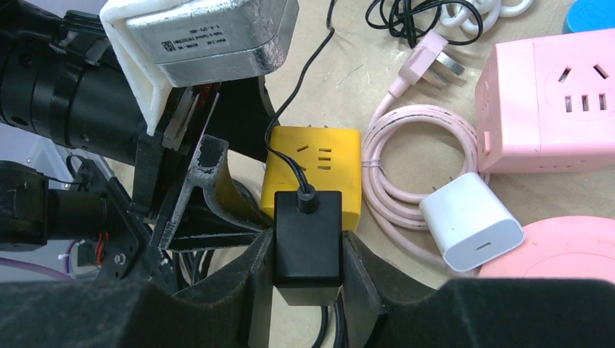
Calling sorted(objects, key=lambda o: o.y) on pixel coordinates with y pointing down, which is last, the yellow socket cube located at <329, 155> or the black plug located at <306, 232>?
The black plug
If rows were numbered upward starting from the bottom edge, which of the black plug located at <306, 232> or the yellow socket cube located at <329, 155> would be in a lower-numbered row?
The black plug
